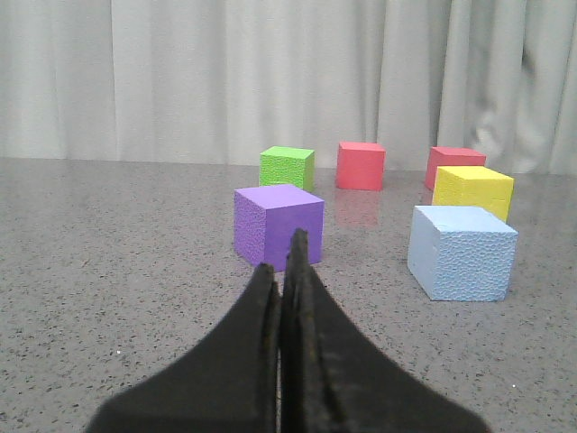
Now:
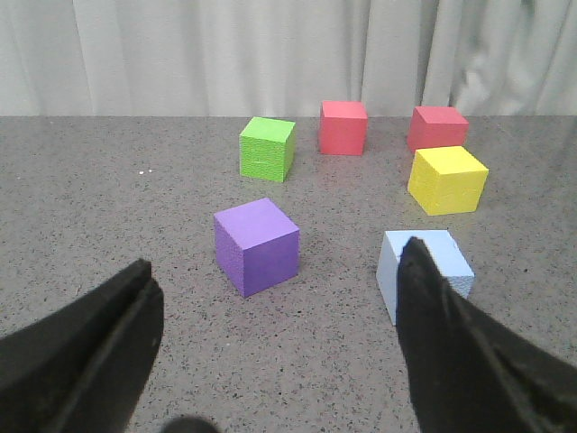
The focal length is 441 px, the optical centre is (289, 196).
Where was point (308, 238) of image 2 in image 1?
[331, 238]
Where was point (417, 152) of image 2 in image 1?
[439, 168]
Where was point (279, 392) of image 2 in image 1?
hidden
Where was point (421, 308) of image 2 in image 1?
on the gripper
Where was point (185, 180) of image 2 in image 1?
[203, 199]
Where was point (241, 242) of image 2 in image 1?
[263, 204]
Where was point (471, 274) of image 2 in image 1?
[514, 232]
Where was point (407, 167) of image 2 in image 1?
[428, 198]
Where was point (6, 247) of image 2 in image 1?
[15, 233]
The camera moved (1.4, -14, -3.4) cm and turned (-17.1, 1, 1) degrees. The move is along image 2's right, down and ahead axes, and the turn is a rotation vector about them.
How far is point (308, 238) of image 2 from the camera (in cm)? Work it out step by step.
Same point in image 1: (331, 238)
Lens distortion: small
Corrected for the turn = (331, 238) rotated by (17.1, -1, -1) degrees = (323, 104)
Disparity in y = 104 - 238 = -134 px
Pixels from centre = 104 - 196 = -92 px
Depth = (focal length × move down - pixels from centre × move ahead) / disparity = (441 × (-14) - (-92) × (-3.4)) / (-134) = (-6174 - 312.8) / (-134) = -6486.8 / (-134) = 48.4 cm
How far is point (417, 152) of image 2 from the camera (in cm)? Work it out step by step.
Same point in image 1: (439, 168)
Lens distortion: small
Corrected for the turn = (439, 168) rotated by (17.1, -1, -1) degrees = (439, 27)
Disparity in y = 27 - 152 = -125 px
Pixels from centre = 27 - 196 = -169 px
Depth = (focal length × move down - pixels from centre × move ahead) / disparity = (441 × (-14) - (-169) × (-3.4)) / (-125) = (-6174 - 574.6) / (-125) = -6748.6 / (-125) = 54.0 cm
